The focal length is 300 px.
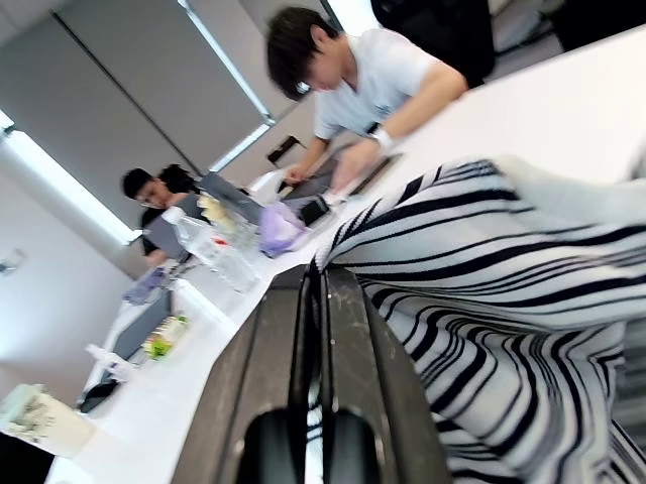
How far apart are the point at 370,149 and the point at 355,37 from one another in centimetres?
41.8

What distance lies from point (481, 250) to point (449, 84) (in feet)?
2.567

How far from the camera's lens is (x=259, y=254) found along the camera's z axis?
77.8 cm

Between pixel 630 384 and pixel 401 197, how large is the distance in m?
0.138

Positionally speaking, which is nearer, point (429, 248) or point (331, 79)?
point (429, 248)

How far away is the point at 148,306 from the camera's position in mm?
1053

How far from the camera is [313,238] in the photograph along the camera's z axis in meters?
0.644

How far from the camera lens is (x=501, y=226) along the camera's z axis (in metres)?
0.095

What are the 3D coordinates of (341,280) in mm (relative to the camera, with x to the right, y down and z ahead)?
(4, 6, 78)

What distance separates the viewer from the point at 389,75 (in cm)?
83.4

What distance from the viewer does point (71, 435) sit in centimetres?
53.0

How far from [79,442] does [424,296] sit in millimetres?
718

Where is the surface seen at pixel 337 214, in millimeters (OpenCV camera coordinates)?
(26, -99, 665)

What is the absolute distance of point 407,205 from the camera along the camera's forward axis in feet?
0.296

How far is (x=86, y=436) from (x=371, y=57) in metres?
1.096

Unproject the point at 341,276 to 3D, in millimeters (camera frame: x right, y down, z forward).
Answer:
(4, 5, 79)

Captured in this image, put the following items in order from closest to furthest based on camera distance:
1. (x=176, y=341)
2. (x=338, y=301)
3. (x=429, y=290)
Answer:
(x=338, y=301) → (x=429, y=290) → (x=176, y=341)

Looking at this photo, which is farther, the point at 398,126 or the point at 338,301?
the point at 398,126

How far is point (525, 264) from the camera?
9.3cm

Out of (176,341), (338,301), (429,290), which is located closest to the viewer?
(338,301)

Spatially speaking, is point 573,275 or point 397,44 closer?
point 573,275

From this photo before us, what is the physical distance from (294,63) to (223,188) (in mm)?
404

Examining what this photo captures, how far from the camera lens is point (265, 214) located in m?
0.707
